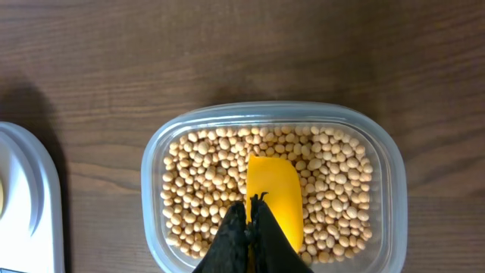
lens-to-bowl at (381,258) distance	13.9 centimetres
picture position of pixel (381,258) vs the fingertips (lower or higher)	lower
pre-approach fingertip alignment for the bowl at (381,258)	8.0 centimetres to the right, then 5.1 centimetres down
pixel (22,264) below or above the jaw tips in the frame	below
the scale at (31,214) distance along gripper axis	11.4 centimetres
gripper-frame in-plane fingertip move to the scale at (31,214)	20.8 centimetres to the left, then 10.2 centimetres down
